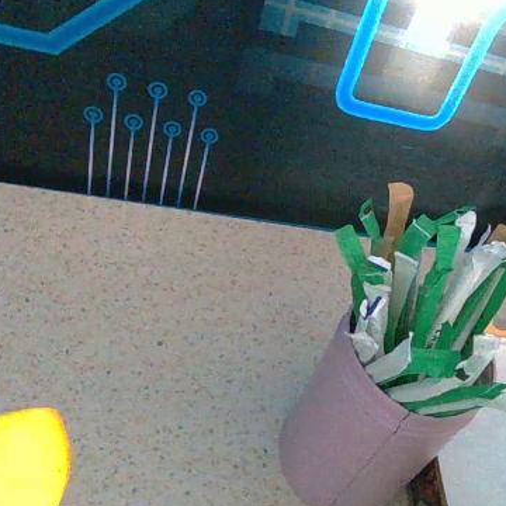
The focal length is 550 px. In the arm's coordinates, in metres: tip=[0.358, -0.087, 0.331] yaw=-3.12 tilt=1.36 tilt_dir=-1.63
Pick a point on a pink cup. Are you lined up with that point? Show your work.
Pink cup: at (353, 446)
Going straight down, the gripper lands: below the image
Offset right in the image ≈ 0.088 m
Offset up in the image ≈ 0.129 m
Image right, in the arm's axes = (cos(yaw), sin(yaw)) = (cos(-3.12), sin(-3.12)) = (-1.000, -0.022)
Image up, in the arm's axes = (-sin(yaw), cos(yaw)) = (0.022, -1.000)
Move = offset right × image right + offset up × image up = 0.088 × (-1.000, -0.022) + 0.129 × (0.022, -1.000) = (-0.085, -0.131) m
Target = tip + move = (0.358, -0.087) + (-0.085, -0.131) = (0.273, -0.218) m
Length of the move = √((-0.085)² + (-0.131)²) = 0.156 m
Lined up (within 0.02 m)? 0.156 ≥ 0.02, so no
